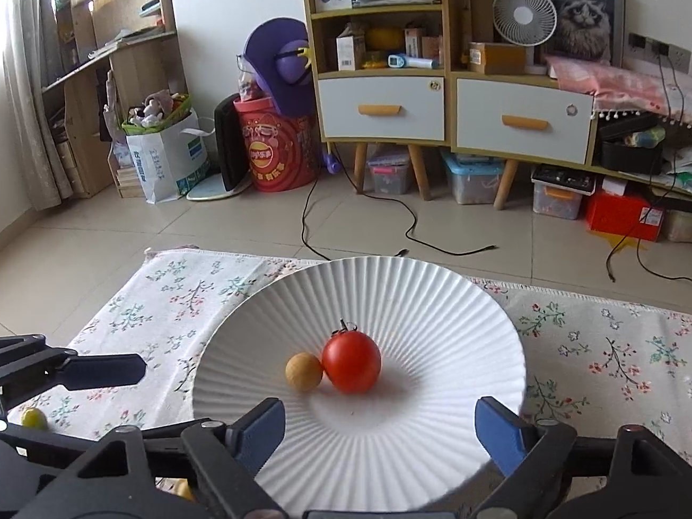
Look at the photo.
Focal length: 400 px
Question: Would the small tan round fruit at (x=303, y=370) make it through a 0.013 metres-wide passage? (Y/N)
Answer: N

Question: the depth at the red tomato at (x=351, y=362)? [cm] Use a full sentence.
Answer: The camera sees the red tomato at (x=351, y=362) at a depth of 24.9 centimetres.

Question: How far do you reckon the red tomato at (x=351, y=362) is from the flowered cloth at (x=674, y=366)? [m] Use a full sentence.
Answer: The real-world distance between the red tomato at (x=351, y=362) and the flowered cloth at (x=674, y=366) is approximately 0.262 metres.

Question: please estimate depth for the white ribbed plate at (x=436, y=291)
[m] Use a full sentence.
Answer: The white ribbed plate at (x=436, y=291) has a depth from the camera of 0.290 metres.

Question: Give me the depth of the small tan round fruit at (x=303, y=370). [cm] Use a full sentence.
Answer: From the lens, the small tan round fruit at (x=303, y=370) is about 25.0 centimetres away.

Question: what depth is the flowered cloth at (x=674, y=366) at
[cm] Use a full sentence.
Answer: In camera coordinates, the flowered cloth at (x=674, y=366) has a depth of 25.8 centimetres.

